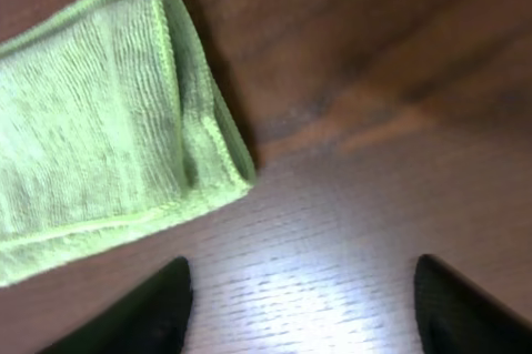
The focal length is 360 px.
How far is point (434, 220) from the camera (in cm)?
15.1
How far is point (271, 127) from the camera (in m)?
0.16
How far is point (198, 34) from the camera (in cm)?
15.9
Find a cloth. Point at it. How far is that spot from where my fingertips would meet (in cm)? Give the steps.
Where the fingertips would meet: pixel (296, 285), depth ~ 9.5 cm
Cloth: pixel (97, 153), depth ~ 15.8 cm
Ahead = object depth - fingertip depth = 15.8 - 9.5 = 6.3 cm
Right of the fingertips ~ -8.8 cm
Down from the fingertips ~ -3.4 cm
Total distance = sqrt(ahead**2 + right**2 + down**2) = sqrt(6.3**2 + (-8.8)**2 + (-3.4)**2) = 11.3 cm
